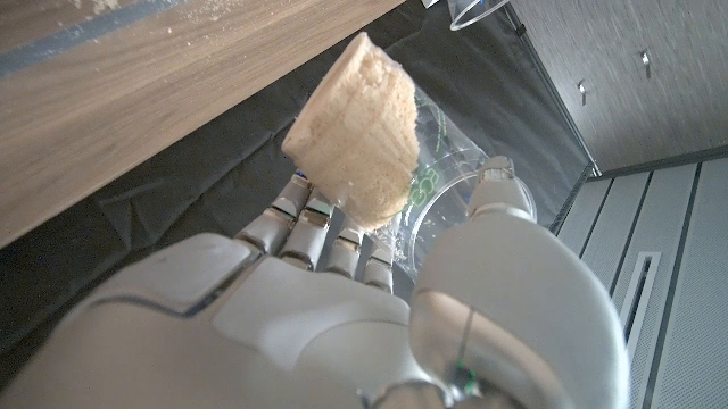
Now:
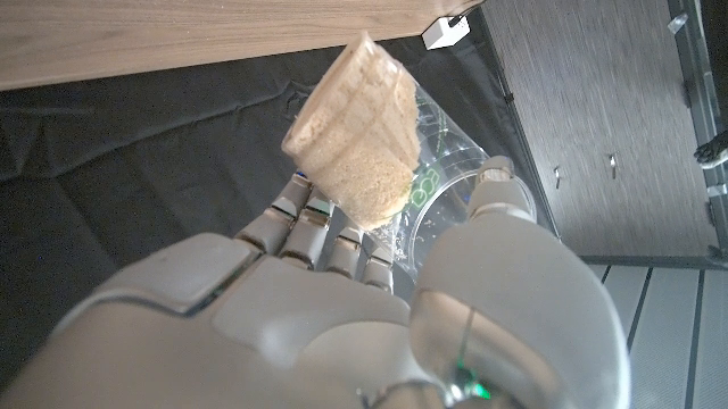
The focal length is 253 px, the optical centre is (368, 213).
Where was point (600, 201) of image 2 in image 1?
[634, 106]
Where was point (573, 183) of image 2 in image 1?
[602, 94]
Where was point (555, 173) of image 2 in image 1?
[580, 88]
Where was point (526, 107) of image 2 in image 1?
[537, 24]
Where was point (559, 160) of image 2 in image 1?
[582, 74]
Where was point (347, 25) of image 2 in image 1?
[348, 19]
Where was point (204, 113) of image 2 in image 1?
[245, 151]
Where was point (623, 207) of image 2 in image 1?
[662, 105]
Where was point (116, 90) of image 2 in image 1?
[174, 156]
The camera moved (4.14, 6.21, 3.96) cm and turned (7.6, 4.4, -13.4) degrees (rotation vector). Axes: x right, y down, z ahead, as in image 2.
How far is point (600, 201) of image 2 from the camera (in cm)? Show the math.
In image 1: (634, 106)
Lens distortion: small, but non-square pixels can throw off triangulation
Estimated depth ≈ 173.9 cm
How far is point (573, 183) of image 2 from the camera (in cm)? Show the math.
In image 1: (602, 94)
Lens distortion: small, but non-square pixels can throw off triangulation
Estimated depth ≈ 180.5 cm
